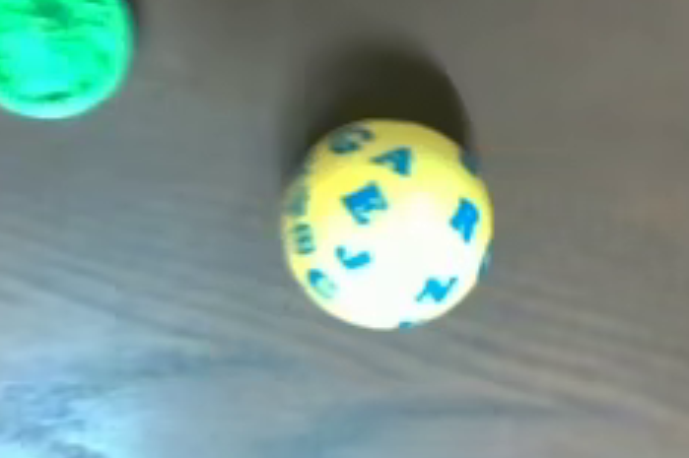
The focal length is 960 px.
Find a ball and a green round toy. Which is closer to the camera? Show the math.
Ball: pixel (385, 226), depth ≈ 27.8 cm
Green round toy: pixel (45, 22), depth ≈ 30.6 cm
Compare the depths: 27.8 < 30.6
Closer: ball
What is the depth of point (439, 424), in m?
0.346
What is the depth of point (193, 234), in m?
0.335
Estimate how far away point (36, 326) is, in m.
0.330
